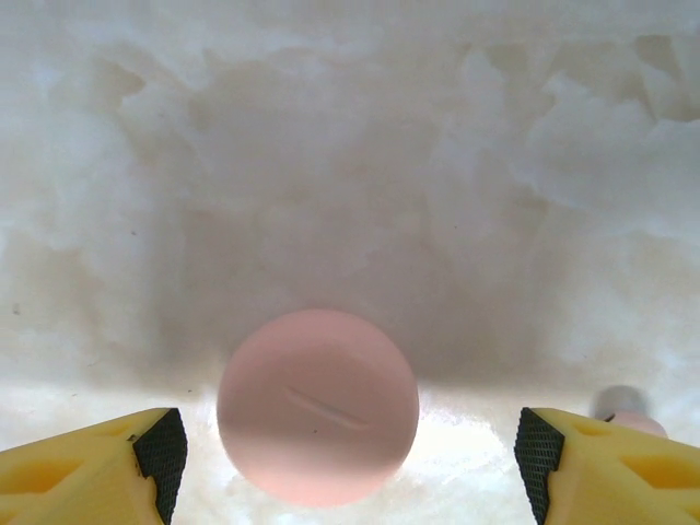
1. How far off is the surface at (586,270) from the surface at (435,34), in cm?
7.2 centimetres.
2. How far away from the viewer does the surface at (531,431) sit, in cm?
8.7 centimetres.
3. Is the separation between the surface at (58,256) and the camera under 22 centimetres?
Yes.
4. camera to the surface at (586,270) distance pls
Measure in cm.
11.4 centimetres.
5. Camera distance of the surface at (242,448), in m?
0.101 metres.
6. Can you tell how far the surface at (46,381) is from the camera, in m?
0.118 metres.
